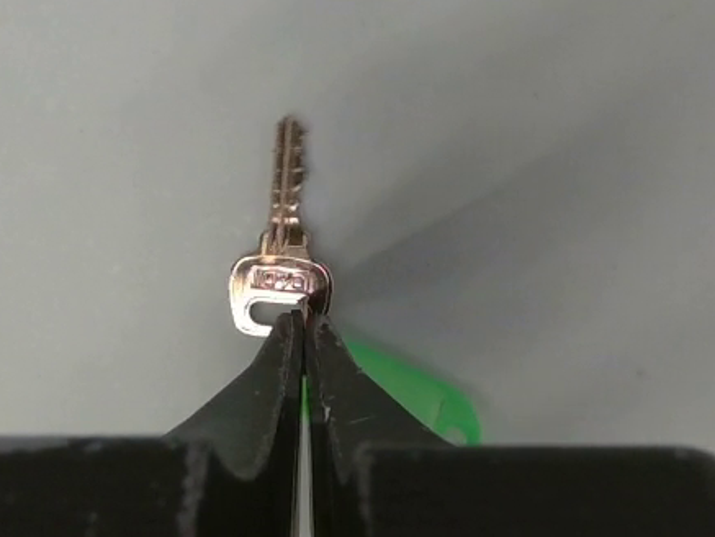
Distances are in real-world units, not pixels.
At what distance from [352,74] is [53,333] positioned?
97mm

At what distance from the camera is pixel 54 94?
0.148 m

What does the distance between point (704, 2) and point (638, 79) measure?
22mm

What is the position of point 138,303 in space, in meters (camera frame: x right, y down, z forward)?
(-0.054, 0.009, 0.155)

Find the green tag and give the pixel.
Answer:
[421,403]

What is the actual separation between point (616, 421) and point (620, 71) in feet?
0.276

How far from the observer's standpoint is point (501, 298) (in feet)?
0.517

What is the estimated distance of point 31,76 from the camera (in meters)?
0.147

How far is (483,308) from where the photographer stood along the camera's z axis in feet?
0.517

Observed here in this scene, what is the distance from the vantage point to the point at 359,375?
0.341 ft

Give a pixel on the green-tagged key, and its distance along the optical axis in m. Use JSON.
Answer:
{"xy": [275, 290], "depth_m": 0.151}

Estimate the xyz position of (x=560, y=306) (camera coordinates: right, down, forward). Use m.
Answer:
(0.049, 0.009, 0.158)

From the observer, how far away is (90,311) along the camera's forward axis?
0.507 feet

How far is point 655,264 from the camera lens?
6.21 inches

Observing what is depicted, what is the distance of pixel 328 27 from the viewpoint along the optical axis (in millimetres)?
148
